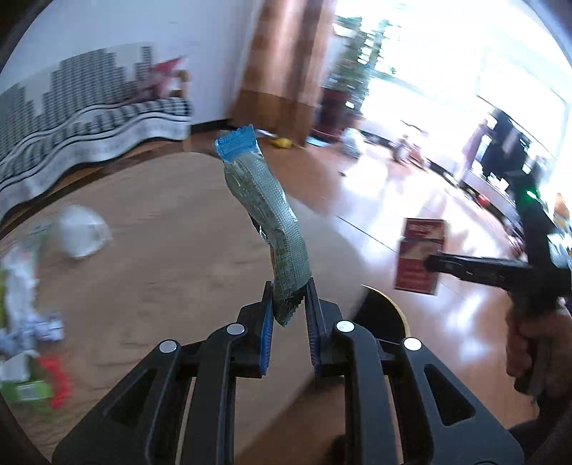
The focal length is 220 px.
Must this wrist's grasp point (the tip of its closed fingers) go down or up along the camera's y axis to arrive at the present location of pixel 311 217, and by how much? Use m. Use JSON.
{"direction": "up", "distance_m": 0.059}

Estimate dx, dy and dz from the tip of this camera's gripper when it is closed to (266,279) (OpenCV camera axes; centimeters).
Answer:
(-2.5, 2.3, 12.9)

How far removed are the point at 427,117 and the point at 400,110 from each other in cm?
40.1

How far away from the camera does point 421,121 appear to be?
91.92 inches

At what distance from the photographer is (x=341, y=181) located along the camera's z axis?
1536 mm

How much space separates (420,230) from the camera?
23.5 cm

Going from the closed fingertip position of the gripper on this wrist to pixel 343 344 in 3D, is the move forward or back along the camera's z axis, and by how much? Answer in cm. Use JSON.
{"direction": "back", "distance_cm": 6.2}

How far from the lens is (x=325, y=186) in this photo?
4.678ft

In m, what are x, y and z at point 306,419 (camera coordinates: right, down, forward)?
(0.052, 0.506, 0.427)

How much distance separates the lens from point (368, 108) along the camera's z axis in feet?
8.49

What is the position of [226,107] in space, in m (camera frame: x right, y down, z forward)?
(-0.626, -1.283, 1.961)

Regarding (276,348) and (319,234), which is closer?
(276,348)

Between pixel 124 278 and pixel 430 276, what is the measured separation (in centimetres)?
37.5

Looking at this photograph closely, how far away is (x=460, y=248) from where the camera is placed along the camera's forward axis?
1.22m

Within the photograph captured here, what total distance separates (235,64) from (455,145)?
117.67 inches

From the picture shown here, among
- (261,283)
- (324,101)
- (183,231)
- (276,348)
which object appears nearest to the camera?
(276,348)

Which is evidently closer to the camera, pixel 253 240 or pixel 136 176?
pixel 253 240

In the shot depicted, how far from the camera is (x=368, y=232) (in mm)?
1132

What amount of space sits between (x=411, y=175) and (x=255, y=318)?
8.163 feet

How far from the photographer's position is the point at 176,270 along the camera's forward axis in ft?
0.79

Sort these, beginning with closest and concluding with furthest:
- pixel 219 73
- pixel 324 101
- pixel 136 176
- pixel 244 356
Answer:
pixel 244 356, pixel 136 176, pixel 219 73, pixel 324 101

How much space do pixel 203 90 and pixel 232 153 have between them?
7.082 feet

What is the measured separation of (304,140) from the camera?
1.90 metres

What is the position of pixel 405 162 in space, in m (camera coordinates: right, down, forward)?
(1.468, -0.856, 2.353)

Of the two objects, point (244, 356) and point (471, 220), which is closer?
point (244, 356)

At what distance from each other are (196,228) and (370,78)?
2876mm

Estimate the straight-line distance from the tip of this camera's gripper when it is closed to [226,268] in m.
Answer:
0.15
